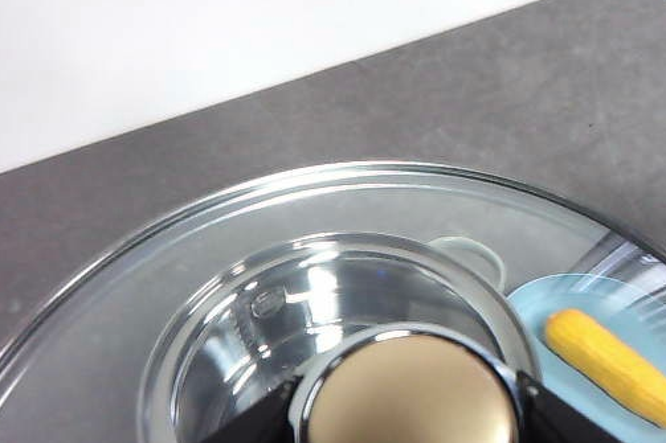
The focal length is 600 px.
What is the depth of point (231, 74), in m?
0.763
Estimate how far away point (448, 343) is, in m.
0.108
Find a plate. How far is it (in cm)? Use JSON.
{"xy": [558, 300], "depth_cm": 56.9}
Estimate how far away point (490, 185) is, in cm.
23.4
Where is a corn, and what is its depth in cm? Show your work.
Position in the image: (617, 368)
Endpoints: (602, 390), (634, 349)
Size in pixels = √((634 - 602)² + (390 - 349)²) = 52 px
Physical size ≈ 4.4 cm
Distance from the camera = focal length × physical size / size in pixels = 600 × 4.4 / 52 = 50.8 cm
